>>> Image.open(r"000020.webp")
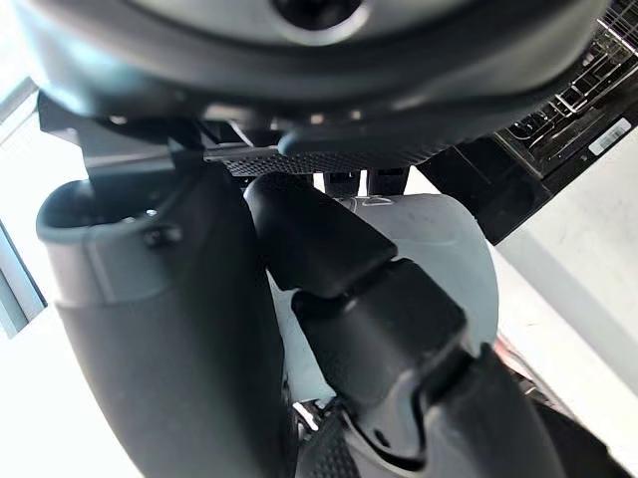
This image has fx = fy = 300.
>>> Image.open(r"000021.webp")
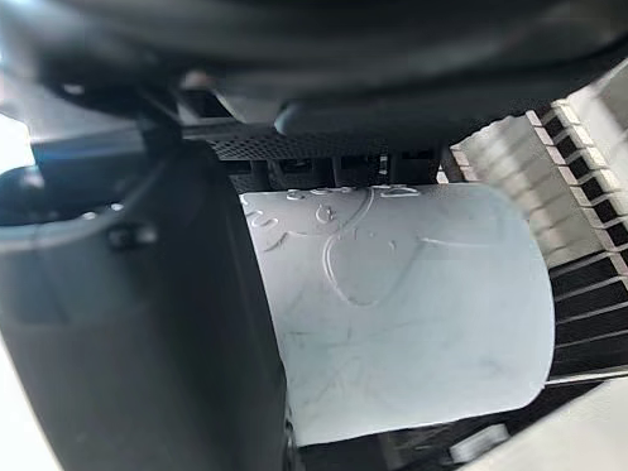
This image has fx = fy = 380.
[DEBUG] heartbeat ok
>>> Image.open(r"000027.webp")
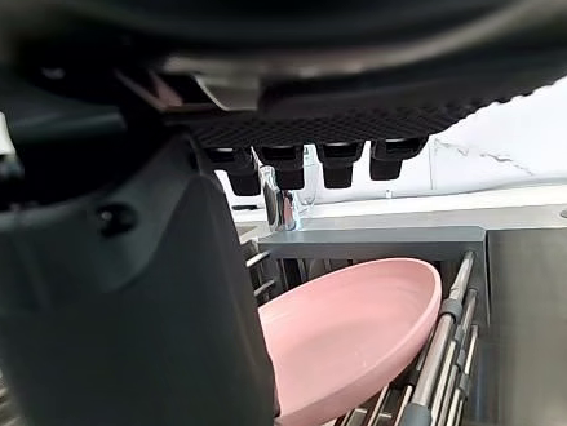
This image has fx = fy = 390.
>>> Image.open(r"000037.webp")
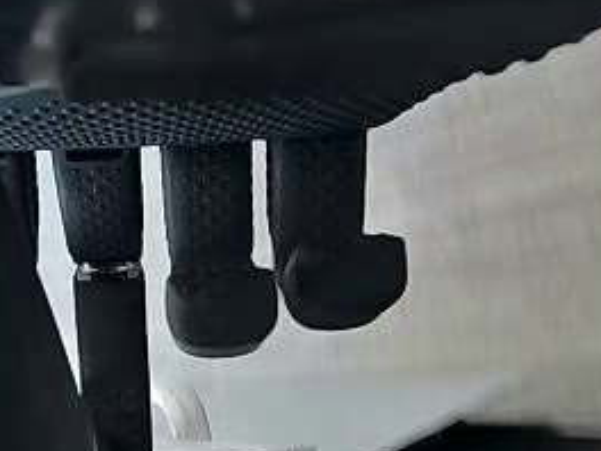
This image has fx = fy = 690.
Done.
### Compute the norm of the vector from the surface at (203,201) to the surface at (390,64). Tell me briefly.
About 0.066 m.

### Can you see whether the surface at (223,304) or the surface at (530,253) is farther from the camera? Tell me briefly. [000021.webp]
I think the surface at (530,253).

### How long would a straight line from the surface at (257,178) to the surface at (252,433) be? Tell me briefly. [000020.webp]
Straight line: 0.061 m.

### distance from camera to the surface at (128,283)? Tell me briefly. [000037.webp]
I'd say 0.130 m.

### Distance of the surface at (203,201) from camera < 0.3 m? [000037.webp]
Yep.

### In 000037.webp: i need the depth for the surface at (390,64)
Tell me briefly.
I'd say 0.065 m.

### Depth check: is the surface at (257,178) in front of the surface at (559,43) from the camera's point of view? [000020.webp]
Nope.

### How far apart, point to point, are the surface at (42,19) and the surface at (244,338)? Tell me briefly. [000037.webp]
The distance is about 0.092 m.

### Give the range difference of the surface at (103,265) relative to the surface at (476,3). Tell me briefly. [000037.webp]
Roughly 0.069 m farther from the camera.

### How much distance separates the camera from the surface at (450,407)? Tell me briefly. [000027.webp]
That's 0.184 m.

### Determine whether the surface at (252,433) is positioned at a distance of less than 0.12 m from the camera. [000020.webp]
Yep.

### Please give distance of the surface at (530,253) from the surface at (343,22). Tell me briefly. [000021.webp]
Roughly 0.080 m.

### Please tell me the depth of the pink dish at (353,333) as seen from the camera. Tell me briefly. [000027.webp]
Close to 0.247 m.

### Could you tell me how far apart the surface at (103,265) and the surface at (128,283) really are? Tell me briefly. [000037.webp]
Around 0.006 m, point to point.

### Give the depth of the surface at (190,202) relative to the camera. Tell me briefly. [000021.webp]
Somewhere near 0.050 m.

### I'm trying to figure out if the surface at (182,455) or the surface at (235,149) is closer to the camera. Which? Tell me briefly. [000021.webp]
That's the surface at (182,455).

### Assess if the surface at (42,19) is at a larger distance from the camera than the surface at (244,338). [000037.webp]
Nope.

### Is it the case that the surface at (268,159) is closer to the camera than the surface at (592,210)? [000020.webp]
Yep.

